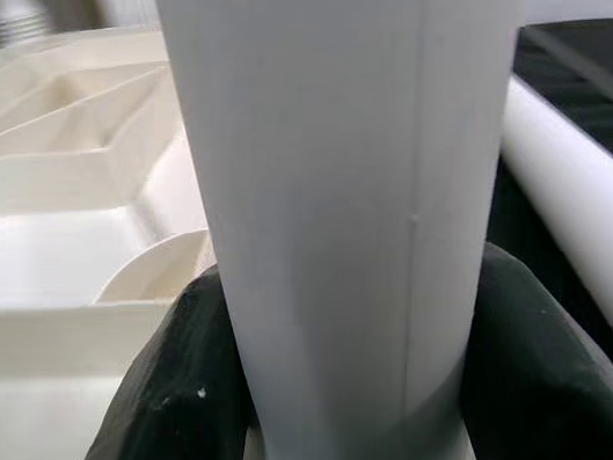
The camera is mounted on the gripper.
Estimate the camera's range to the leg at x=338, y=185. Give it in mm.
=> 52 millimeters
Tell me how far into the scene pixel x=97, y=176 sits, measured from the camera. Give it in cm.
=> 25.6 centimeters
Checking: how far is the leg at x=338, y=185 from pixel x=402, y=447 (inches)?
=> 1.6 inches
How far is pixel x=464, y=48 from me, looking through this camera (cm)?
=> 5.2 centimeters
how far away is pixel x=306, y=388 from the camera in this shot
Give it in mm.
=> 61 millimeters
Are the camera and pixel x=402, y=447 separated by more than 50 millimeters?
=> yes
